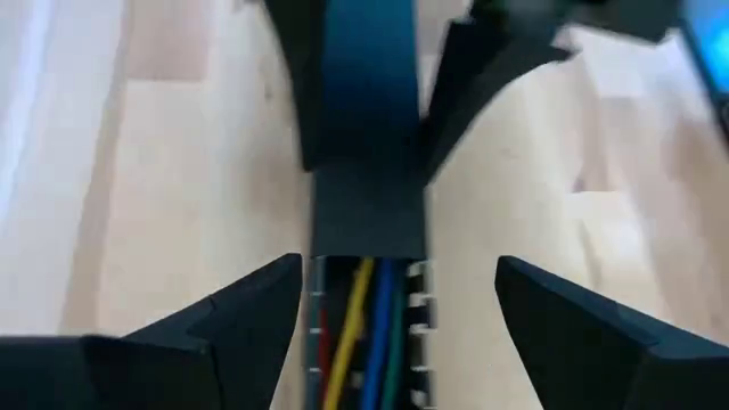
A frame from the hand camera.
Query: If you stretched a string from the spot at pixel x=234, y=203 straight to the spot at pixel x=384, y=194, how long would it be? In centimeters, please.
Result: 8.5 cm
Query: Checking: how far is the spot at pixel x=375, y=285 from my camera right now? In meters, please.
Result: 0.164 m
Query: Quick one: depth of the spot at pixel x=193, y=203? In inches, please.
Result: 7.5 in
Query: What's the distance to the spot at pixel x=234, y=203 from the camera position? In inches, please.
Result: 7.7 in
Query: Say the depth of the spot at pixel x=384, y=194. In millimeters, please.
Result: 161 mm
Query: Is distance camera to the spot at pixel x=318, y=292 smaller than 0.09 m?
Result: nope
